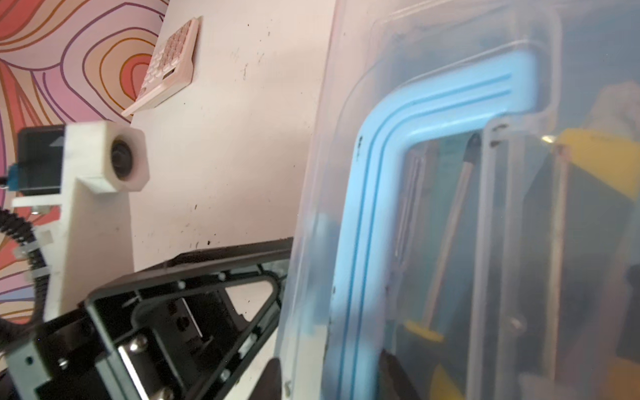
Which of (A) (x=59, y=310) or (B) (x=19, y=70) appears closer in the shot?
(A) (x=59, y=310)

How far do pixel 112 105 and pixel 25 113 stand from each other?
0.418ft

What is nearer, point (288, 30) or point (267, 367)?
point (267, 367)

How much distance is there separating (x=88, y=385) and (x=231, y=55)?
0.388m

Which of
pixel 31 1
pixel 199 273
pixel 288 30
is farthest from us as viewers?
pixel 31 1

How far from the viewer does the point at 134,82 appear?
65.4 centimetres

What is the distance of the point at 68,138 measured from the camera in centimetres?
15.5

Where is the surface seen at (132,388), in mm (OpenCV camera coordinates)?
(-67, 63, 124)

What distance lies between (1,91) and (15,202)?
53.0 cm

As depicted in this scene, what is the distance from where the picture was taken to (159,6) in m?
0.668

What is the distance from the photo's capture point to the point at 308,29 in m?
0.348

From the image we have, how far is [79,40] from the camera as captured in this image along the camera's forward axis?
1.906ft

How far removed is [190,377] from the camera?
0.137 metres

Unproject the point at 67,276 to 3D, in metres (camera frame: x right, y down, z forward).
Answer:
(-0.111, 0.031, 0.151)

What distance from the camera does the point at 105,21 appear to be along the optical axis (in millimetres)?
605

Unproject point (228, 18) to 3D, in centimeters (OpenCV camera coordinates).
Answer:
(-13.0, -24.1, 46.6)

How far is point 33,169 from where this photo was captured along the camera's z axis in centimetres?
15.5

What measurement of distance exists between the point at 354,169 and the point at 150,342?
10.2 centimetres

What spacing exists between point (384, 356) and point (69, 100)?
69.7 centimetres

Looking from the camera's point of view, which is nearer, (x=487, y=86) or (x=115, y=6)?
(x=487, y=86)

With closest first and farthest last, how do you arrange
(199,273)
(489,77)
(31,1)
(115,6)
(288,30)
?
(489,77) < (199,273) < (288,30) < (31,1) < (115,6)

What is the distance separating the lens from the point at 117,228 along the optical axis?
0.178 metres

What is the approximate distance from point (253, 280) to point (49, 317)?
89 millimetres
